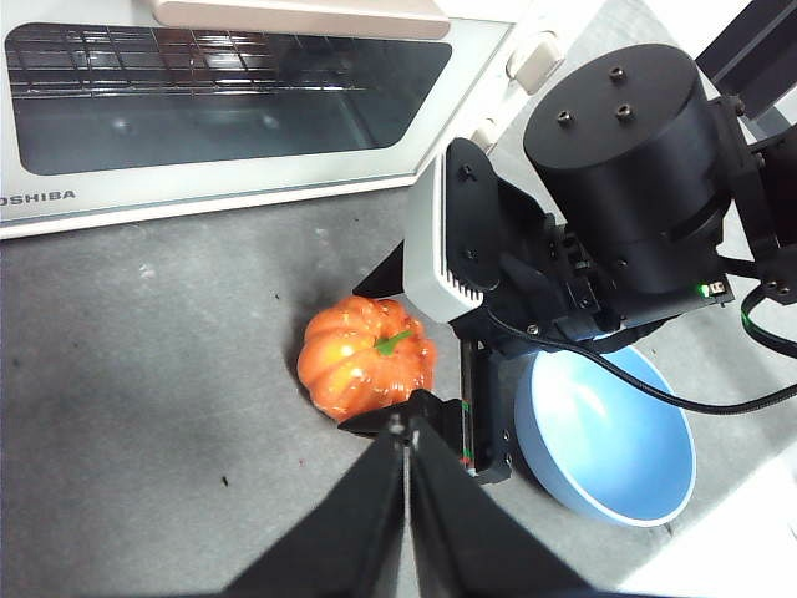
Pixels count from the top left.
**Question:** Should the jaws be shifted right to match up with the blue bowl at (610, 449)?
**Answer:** yes

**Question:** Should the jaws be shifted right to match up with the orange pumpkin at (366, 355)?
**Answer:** no

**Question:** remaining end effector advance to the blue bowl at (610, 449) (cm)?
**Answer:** 25.3

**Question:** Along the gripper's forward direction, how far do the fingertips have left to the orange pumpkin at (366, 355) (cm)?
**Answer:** 19.0

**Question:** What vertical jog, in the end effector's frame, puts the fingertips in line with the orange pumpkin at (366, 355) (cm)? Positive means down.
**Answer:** 7.4

